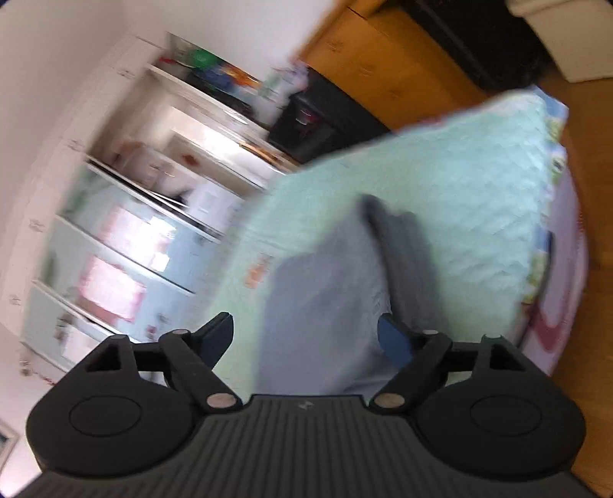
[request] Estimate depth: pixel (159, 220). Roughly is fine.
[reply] 2.2 m
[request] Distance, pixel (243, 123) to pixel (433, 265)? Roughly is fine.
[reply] 2.5 m
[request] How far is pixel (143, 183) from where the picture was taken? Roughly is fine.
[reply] 2.2 m
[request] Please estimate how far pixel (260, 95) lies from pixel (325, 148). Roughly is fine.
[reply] 1.4 m
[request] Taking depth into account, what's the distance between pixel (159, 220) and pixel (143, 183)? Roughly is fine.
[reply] 0.4 m
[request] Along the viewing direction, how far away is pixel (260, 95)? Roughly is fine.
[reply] 2.3 m
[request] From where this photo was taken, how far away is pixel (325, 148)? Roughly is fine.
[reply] 1.4 m
